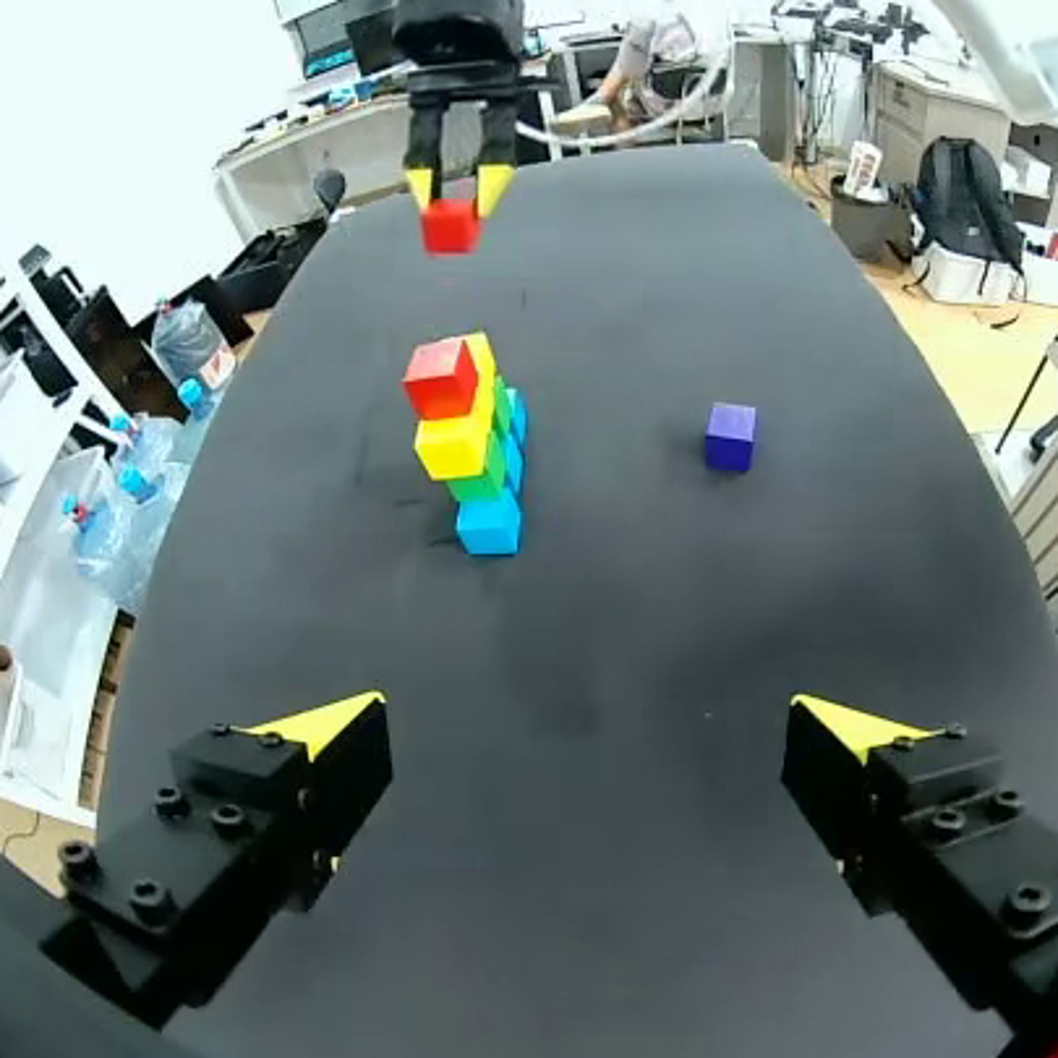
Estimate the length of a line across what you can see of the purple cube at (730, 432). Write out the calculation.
Physical size ≈ 4.4 cm
Opposite edges: (730, 406), (730, 474)
Apparent size = 474 - 406 = 68 px
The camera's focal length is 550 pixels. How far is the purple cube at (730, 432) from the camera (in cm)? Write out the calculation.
Distance from the camera = focal length × physical size / apparent size = 550 × 4.4 / 68 = 35.6 cm
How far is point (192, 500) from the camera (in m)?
0.42
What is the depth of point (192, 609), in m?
0.35
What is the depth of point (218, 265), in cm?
223.8
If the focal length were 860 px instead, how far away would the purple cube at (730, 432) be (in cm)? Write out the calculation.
Distance from the camera = focal length × physical size / apparent size = 860 × 4.4 / 68 = 55.6 cm
